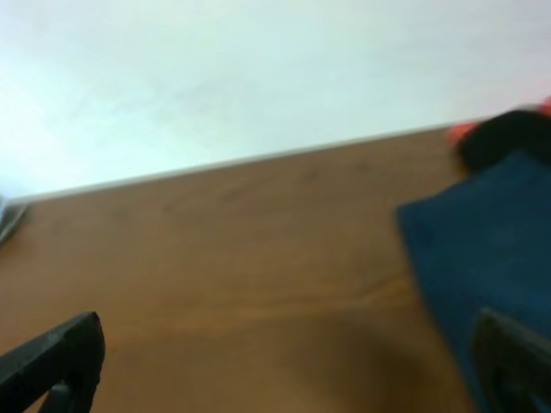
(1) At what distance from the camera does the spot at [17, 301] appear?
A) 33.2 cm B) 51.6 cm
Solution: B
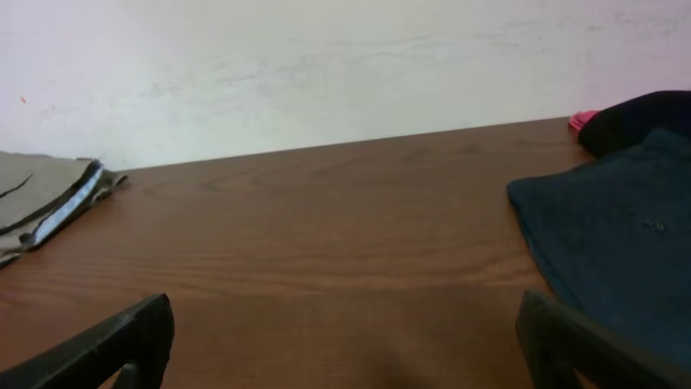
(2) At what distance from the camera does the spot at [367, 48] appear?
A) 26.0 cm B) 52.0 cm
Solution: B
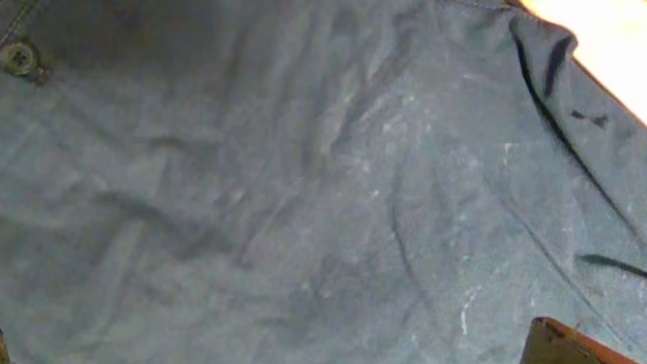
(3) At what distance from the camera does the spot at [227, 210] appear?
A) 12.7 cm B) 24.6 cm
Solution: B
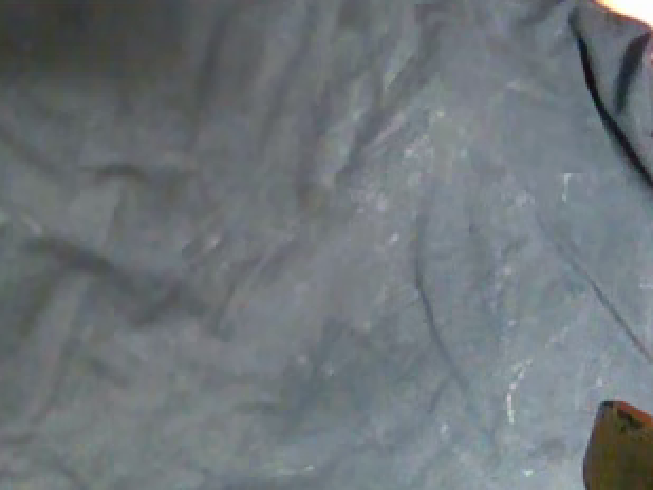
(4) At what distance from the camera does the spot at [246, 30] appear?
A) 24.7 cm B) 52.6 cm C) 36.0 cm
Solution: A
